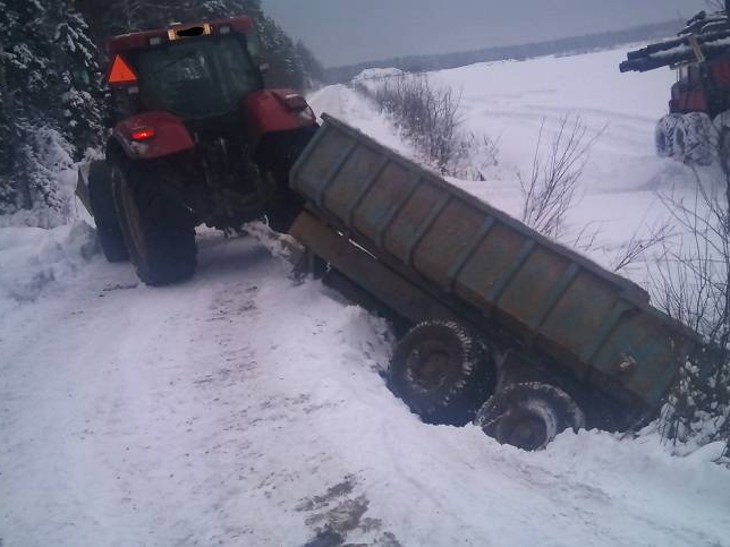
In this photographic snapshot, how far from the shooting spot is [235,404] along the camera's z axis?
502 cm

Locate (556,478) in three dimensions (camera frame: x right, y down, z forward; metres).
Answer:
(1.04, 1.12, 4.08)

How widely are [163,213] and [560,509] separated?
216 inches

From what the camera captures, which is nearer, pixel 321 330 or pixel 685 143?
pixel 321 330

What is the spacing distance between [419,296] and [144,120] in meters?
3.45

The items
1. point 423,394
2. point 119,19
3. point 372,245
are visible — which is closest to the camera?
point 423,394

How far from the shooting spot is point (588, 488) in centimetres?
396

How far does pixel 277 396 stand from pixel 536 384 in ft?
5.83

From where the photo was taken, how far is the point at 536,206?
8.84 meters

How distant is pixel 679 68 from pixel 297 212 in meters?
9.99

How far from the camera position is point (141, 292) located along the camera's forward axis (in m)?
8.10

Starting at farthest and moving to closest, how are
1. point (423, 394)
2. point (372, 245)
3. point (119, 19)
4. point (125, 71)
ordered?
point (119, 19)
point (125, 71)
point (372, 245)
point (423, 394)

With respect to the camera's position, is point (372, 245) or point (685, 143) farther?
point (685, 143)

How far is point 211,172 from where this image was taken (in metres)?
8.09

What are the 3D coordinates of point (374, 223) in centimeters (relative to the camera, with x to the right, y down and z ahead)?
(8, -42, 631)

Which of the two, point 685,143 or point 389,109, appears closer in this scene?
point 685,143

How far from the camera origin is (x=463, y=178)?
14.4m

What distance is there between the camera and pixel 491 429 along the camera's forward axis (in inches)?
200

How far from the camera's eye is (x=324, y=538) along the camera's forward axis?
11.6 ft

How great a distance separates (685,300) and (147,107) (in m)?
5.95

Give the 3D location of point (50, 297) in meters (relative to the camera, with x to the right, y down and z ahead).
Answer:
(-3.38, 0.26, 8.22)

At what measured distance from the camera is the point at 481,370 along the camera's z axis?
222 inches

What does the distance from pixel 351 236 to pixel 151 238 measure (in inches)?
92.3
